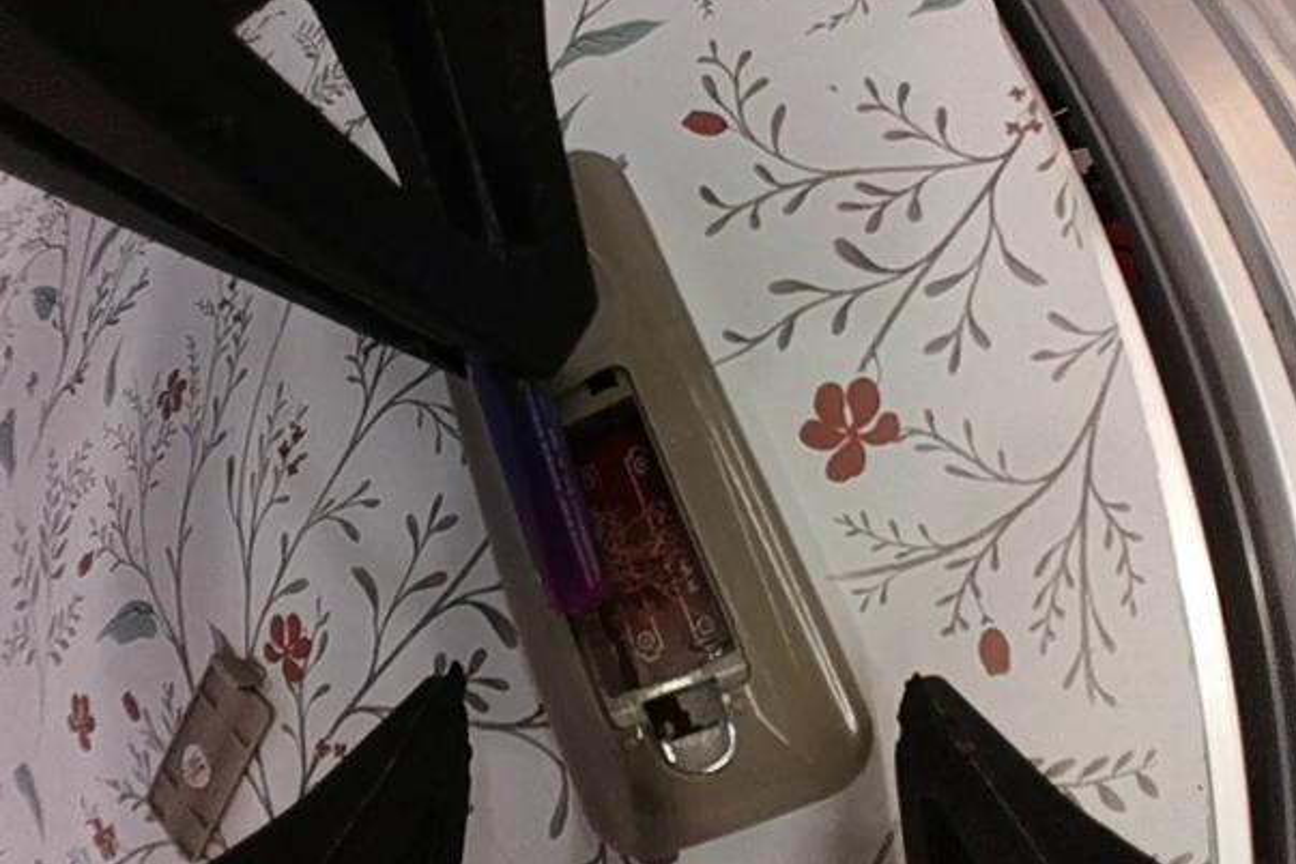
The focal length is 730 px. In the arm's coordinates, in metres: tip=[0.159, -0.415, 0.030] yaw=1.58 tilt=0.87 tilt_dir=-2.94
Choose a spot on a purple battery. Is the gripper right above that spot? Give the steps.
Purple battery: at (523, 424)
Spot straight below the gripper: (691, 711)
Offset right in the picture ≈ -0.017 m
Offset up in the picture ≈ 0.037 m
Picture right, in the arm's axes = (cos(yaw), sin(yaw)) = (cos(1.58), sin(1.58)) = (-0.009, 1.000)
Picture up, in the arm's axes = (-sin(yaw), cos(yaw)) = (-1.000, -0.009)
Move = offset right × picture right + offset up × picture up = -0.017 × (-0.009, 1.000) + 0.037 × (-1.000, -0.009) = (-0.037, -0.017) m
Target = tip + move = (0.159, -0.415) + (-0.037, -0.017) = (0.122, -0.432) m
Length of the move = √((-0.037)² + (-0.017)²) = 0.041 m
Lined up (within 0.02 m)? 0.041 ≥ 0.02, so no
